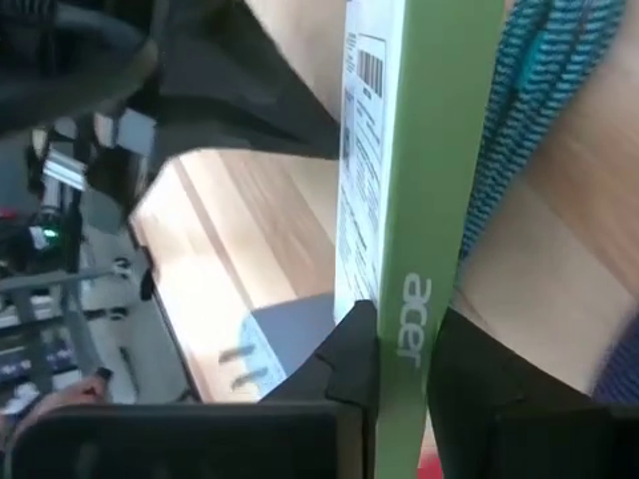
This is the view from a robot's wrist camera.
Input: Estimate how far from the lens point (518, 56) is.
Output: Roughly 0.116m.
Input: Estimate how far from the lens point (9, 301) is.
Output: Roughly 3.481m.
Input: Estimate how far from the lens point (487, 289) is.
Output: Roughly 0.145m.
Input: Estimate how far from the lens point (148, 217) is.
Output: Roughly 0.420m.
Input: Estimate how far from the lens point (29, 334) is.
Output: Roughly 3.405m.
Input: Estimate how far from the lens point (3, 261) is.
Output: Roughly 0.624m.
